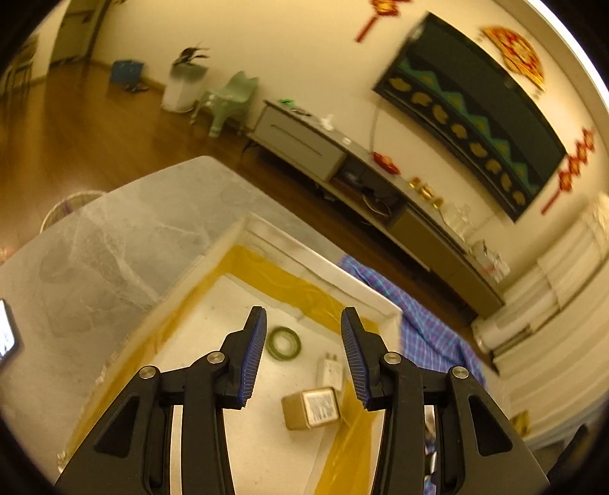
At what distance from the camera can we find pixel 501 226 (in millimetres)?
1350

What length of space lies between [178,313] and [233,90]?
191.7cm

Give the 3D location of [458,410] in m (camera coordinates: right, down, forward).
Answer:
(0.048, 0.048, 0.048)

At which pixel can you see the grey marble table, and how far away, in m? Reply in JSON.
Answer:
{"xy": [114, 243], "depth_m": 0.257}

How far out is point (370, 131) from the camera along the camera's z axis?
1438 mm

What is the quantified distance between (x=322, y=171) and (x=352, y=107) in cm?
55.3

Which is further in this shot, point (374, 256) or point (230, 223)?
point (374, 256)

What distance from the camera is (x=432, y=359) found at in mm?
416

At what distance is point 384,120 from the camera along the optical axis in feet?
4.459

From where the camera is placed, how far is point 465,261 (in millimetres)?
1293

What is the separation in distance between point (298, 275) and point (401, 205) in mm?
1313

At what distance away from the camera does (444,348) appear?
0.438 m

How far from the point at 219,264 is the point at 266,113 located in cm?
141.2

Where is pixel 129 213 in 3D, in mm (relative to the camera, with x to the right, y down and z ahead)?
(-273, -62, 299)

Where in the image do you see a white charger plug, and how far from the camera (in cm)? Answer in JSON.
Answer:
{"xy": [329, 371], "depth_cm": 28.4}

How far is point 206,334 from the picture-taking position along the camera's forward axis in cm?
25.4

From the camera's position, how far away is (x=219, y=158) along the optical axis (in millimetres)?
1406

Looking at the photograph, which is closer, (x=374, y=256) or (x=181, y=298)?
(x=181, y=298)

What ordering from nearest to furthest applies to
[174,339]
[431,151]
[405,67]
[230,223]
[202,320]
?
[174,339] < [202,320] < [230,223] < [405,67] < [431,151]
